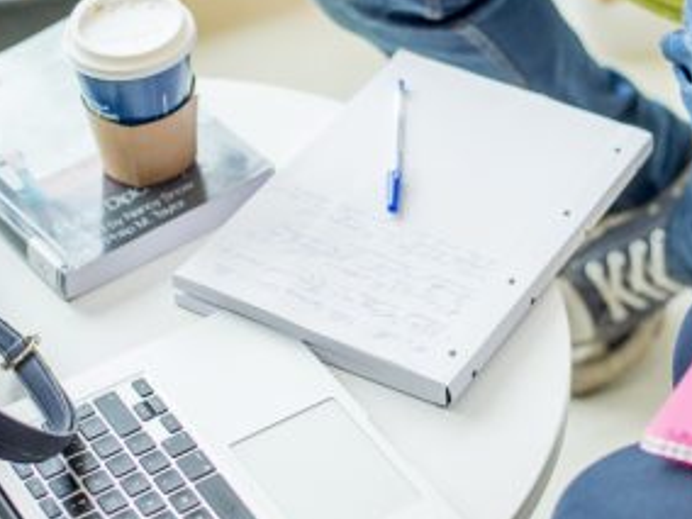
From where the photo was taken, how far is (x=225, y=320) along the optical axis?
3.07 ft

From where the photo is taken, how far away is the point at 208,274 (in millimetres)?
943

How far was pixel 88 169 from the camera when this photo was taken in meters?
1.03

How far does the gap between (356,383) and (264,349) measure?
62mm

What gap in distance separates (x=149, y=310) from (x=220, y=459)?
0.15 metres

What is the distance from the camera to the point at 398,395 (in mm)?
891

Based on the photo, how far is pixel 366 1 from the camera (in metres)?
1.23

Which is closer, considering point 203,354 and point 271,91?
point 203,354

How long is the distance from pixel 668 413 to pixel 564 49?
58 centimetres

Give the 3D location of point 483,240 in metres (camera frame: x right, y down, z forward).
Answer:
(0.09, -0.01, 0.94)

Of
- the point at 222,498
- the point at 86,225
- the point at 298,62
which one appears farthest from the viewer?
the point at 298,62

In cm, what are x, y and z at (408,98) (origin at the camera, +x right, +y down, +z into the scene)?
(4, -11, 104)

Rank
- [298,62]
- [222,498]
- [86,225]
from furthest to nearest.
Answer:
[298,62] → [86,225] → [222,498]

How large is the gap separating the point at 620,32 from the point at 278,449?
105 centimetres

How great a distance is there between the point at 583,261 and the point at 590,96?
0.15m

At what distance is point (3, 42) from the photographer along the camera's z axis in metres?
1.54

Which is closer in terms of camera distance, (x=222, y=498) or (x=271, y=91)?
(x=222, y=498)

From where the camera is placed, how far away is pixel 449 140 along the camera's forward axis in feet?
3.30

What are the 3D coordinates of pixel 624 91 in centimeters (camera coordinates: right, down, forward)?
(25, -15, 132)

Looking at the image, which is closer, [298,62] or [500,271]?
[500,271]

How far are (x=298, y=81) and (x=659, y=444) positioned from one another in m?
1.07

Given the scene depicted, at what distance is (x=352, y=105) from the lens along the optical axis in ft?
3.44

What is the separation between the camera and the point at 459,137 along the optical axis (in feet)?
3.30
